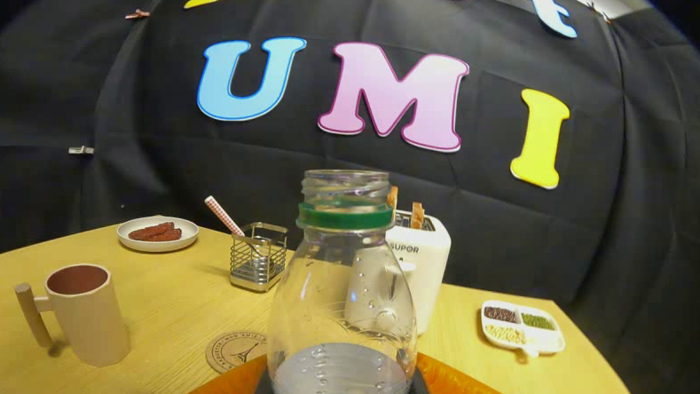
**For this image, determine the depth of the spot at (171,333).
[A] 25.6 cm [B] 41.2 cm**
A

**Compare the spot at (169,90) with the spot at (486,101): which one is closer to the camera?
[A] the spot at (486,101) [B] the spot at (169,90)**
A

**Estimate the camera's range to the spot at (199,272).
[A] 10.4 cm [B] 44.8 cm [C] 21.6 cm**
B

